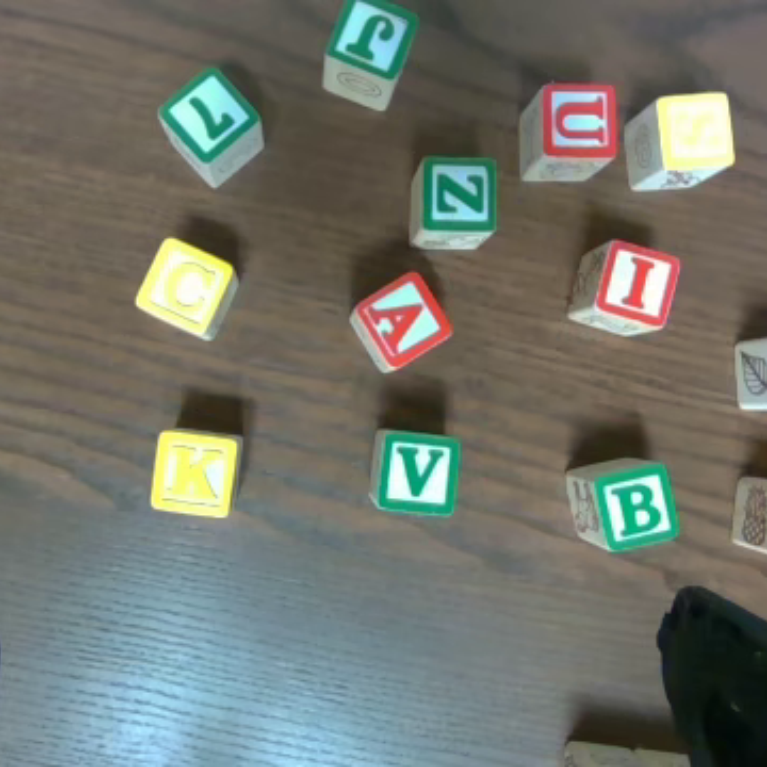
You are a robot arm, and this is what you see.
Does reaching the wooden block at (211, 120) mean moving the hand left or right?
left
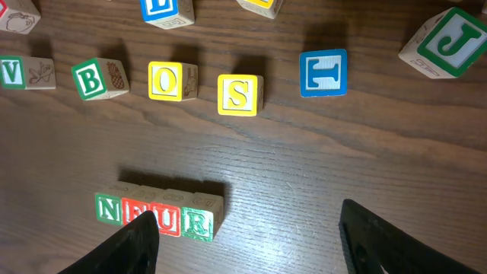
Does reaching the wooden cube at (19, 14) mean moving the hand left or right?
left
